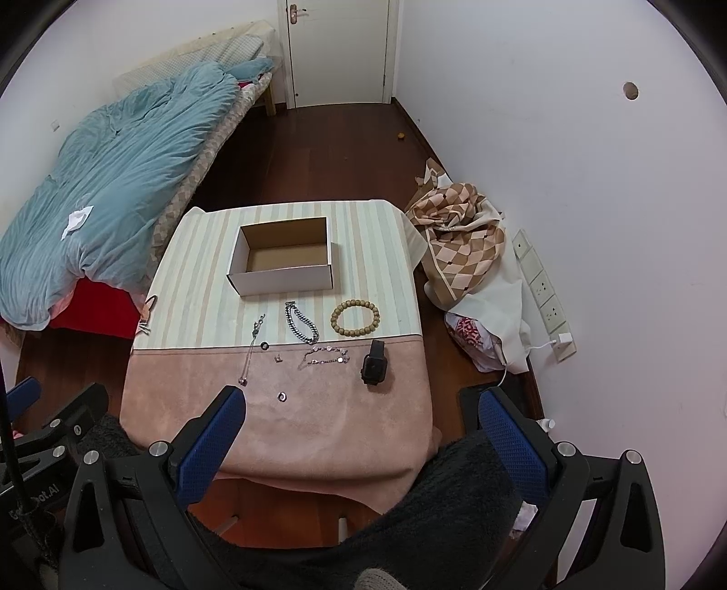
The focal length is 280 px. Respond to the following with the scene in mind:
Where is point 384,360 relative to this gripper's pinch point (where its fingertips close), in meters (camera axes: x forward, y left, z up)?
(0.265, -0.031, -0.038)

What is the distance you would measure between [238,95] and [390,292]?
4.658 feet

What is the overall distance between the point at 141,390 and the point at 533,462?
1.906 ft

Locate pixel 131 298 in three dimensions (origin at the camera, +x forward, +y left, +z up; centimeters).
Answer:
(55.9, 61.2, 2.7)

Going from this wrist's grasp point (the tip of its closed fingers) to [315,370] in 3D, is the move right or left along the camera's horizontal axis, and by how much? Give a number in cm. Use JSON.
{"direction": "left", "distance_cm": 7.5}

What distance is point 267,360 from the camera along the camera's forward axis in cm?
43.9

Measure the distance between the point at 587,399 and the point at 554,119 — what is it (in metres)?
0.78

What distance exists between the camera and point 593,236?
19.49 inches

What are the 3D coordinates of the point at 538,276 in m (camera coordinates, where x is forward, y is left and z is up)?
(0.747, -0.550, 0.100)

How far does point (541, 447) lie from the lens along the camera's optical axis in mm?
65

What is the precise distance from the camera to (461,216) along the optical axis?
88.5cm

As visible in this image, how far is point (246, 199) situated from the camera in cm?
131.5

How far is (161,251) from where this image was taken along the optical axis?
2.054 feet

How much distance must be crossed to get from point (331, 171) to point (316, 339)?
4.221 ft

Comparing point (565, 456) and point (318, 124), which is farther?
point (318, 124)

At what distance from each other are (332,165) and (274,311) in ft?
4.24

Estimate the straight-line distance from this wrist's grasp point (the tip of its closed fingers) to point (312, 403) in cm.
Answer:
30.8

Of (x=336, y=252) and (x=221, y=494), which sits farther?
(x=221, y=494)

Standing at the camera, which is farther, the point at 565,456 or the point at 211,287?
the point at 211,287

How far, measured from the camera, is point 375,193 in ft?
4.41

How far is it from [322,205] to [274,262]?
19.1 centimetres

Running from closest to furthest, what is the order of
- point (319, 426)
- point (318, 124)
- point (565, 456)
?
point (565, 456)
point (319, 426)
point (318, 124)

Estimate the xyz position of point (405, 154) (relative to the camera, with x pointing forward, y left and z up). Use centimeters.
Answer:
(156.5, -27.9, 97.7)

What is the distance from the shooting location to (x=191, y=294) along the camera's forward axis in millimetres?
497

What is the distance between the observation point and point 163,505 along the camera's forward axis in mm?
41

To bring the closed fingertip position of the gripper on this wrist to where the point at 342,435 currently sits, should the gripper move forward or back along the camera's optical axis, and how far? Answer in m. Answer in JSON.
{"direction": "forward", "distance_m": 0.255}

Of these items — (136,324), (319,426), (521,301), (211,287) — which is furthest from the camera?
(521,301)
